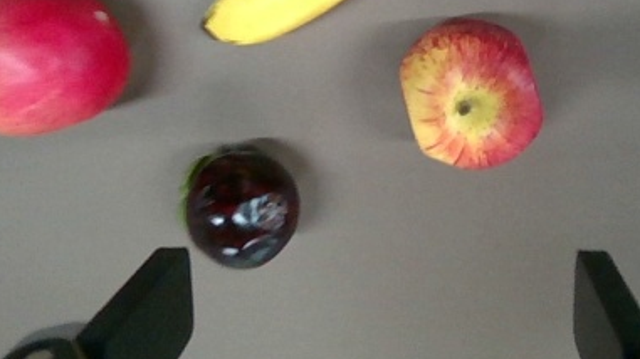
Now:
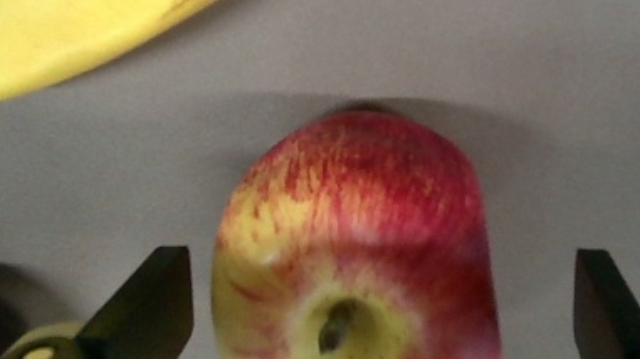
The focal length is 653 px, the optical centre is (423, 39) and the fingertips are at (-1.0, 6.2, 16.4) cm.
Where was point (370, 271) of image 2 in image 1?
[478, 76]
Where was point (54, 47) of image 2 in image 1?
[312, 1]
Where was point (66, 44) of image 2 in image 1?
out of view
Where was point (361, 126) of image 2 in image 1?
[460, 23]
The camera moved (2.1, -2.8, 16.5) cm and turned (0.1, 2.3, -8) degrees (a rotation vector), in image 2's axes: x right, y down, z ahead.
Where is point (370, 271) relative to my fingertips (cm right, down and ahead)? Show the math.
Same point in image 1: (478, 76)
Lens distortion: small
With the camera's turn undone = (478, 76) rotated by (-0.1, -2.3, 8) degrees = (446, 83)
Shift in y = 83 - 271 = -188 px
Pixels from centre = 83 - 39 = 44 px
Depth = (focal length * move down - pixels from centre * move ahead) / shift = (653 * (-2.8) - 44 * 16.5) / (-188) = (-1828.4 - 726) / (-188) = -2554.4 / (-188) = 13.6 cm
Right of the camera = (x - centre x) * depth / focal length = (370 - 423) * 13.6 / 653 = -1.1 cm
Down from the camera = (y - centre y) * depth / focal length = (271 - 39) * 13.6 / 653 = 4.8 cm
Offset = (right, down, depth) - fingertips = (-1.1, 4.8, 13.6) - (-1.0, 6.2, 16.4) = (-0.1, -1.4, -2.8) cm
Is that point where the fingertips would close? maybe
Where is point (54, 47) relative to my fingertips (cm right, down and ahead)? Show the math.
Same point in image 1: (312, 1)
Lens distortion: small
With the camera's turn undone = (312, 1) rotated by (-0.1, -2.3, 8) degrees = (291, -15)
Shift in x = 291 - 54 = 237 px
Pixels from centre = 291 - 423 = -132 px
Depth = (focal length * move right - pixels from centre * move ahead) / shift = (653 * 2.1 - (-132) * 16.5) / 237 = (1371.3 - (-2178)) / 237 = 3549.3 / 237 = 15.0 cm
Right of the camera = (x - centre x) * depth / focal length = (54 - 423) * 15.0 / 653 = -8.5 cm
Down from the camera = (y - centre y) * depth / focal length = (47 - 39) * 15.0 / 653 = 0.2 cm
Offset = (right, down, depth) - fingertips = (-8.5, 0.2, 15.0) - (-1.0, 6.2, 16.4) = (-7.5, -6.0, -1.4) cm
Is that point where the fingertips would close? no
